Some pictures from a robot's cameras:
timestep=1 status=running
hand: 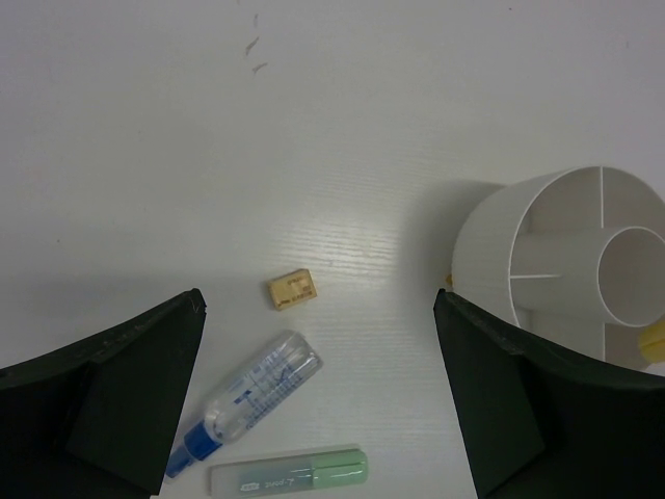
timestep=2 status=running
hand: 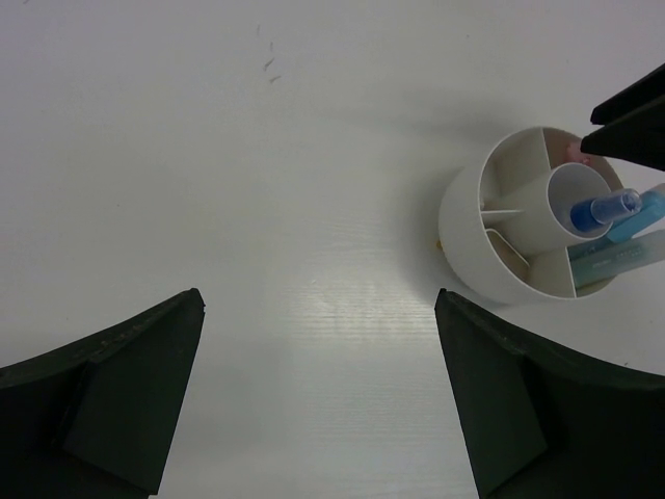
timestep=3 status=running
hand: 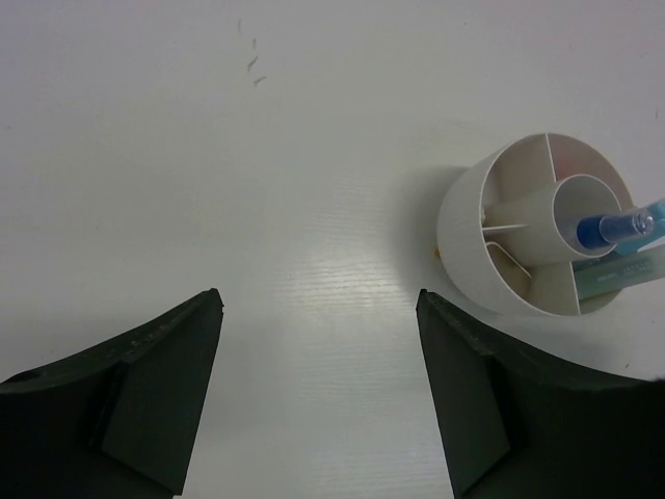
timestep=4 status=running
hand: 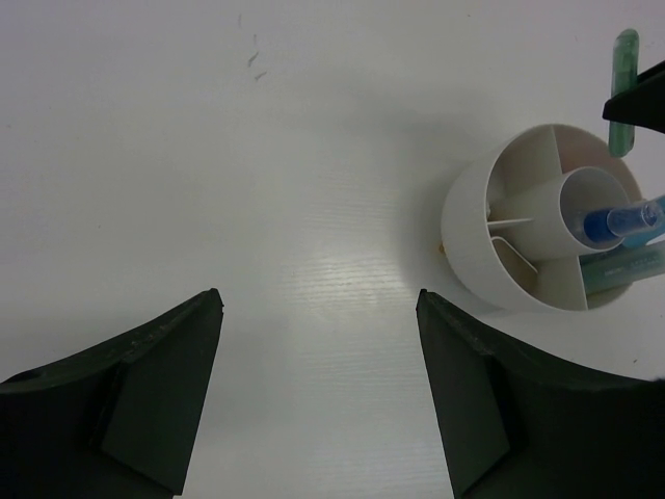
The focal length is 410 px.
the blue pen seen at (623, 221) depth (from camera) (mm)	257
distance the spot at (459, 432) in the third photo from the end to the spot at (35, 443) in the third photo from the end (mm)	369
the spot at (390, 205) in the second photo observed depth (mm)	402
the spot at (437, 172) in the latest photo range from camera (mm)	394
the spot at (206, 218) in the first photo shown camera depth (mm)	298
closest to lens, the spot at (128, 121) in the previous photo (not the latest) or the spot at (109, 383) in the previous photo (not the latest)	spot at (109, 383) in the previous photo (not the latest)
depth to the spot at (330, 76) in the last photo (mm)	385
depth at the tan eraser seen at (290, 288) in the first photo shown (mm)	302
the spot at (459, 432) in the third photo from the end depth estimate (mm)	369
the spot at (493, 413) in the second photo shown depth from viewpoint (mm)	99
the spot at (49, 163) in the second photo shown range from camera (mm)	340
